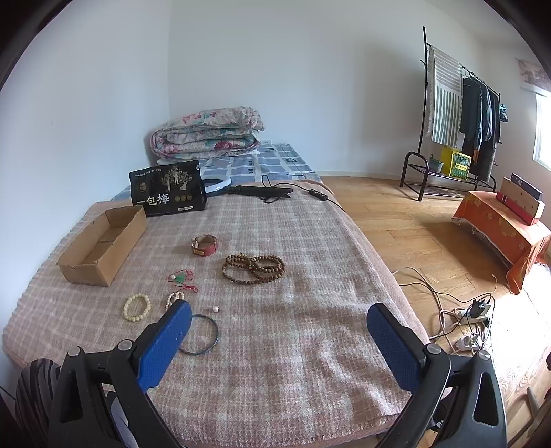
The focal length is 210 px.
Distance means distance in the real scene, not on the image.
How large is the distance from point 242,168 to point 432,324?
111.5 cm

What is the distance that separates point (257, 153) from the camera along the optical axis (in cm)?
133.5

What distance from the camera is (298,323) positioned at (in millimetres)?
294

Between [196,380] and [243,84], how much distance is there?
187.7 centimetres

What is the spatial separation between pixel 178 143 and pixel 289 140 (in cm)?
96.1

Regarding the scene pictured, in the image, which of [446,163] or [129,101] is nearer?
[129,101]

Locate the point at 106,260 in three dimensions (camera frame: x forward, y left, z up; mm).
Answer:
(328, 347, -42)

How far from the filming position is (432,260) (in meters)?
0.895

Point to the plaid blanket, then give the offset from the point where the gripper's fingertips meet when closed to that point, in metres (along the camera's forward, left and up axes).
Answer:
(293,345), offset (0.137, -0.021, -0.108)

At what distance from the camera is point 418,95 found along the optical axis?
143.7 centimetres

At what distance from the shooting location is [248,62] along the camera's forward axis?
4.183 feet

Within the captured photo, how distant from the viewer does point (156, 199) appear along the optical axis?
0.560 metres

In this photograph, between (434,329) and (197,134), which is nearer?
(434,329)

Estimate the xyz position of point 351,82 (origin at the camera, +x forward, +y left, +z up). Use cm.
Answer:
(141.9, -66.1, 140.4)

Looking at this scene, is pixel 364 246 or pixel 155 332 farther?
pixel 364 246

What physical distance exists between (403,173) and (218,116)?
1699 millimetres

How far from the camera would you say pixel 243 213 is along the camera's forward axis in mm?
582

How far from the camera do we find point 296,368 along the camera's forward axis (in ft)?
0.775
